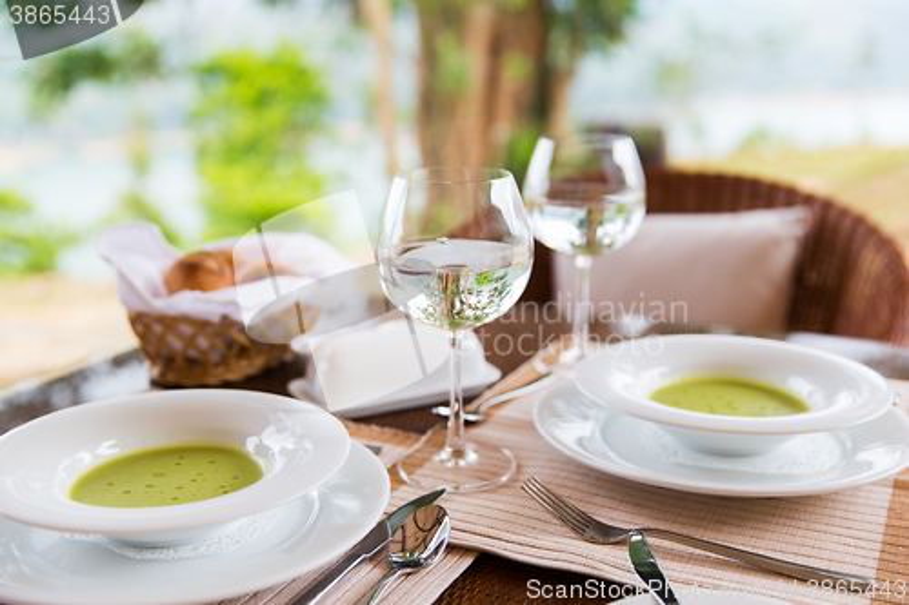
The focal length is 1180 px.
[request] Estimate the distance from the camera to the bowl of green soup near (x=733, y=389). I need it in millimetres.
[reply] 854
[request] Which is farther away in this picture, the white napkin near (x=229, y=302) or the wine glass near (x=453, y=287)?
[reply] white napkin
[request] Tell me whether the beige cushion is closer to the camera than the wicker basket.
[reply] No
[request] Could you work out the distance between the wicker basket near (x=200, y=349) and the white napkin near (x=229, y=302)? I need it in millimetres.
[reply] 47
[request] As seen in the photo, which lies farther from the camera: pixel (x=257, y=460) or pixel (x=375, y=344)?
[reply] pixel (x=375, y=344)
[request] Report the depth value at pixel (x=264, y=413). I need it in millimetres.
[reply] 745
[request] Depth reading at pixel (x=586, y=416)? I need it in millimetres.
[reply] 845
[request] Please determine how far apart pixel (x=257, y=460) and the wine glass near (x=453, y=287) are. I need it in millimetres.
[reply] 167
